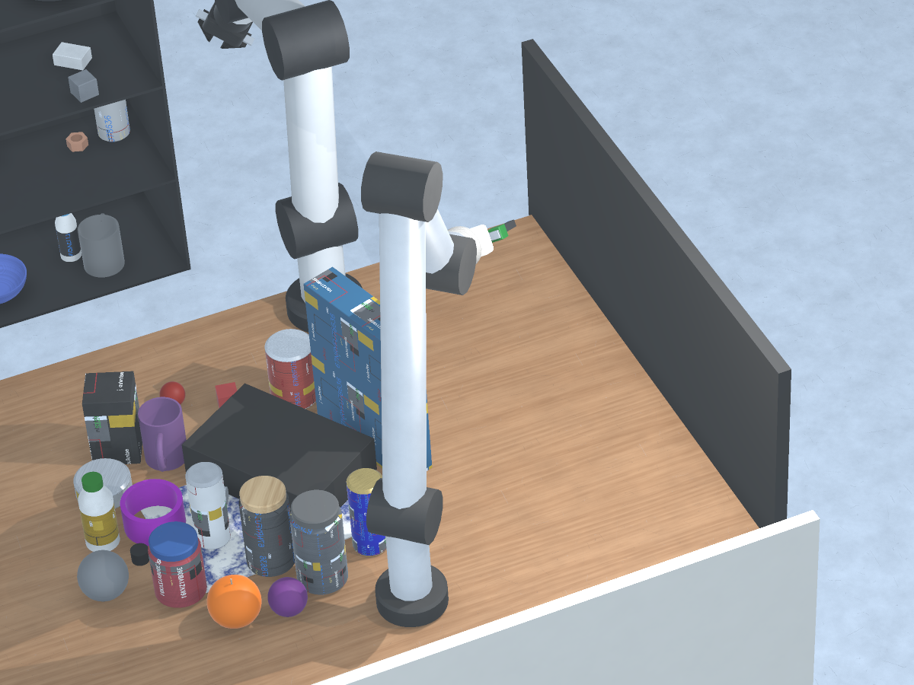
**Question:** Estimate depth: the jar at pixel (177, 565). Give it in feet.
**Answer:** 14.2 feet

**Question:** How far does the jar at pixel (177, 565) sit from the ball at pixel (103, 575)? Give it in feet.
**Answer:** 0.4 feet

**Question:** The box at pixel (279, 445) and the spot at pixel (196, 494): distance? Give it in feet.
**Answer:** 0.6 feet

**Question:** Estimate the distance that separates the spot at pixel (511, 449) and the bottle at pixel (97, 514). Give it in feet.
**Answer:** 2.1 feet

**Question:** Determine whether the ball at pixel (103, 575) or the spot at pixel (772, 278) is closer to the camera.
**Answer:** the ball at pixel (103, 575)

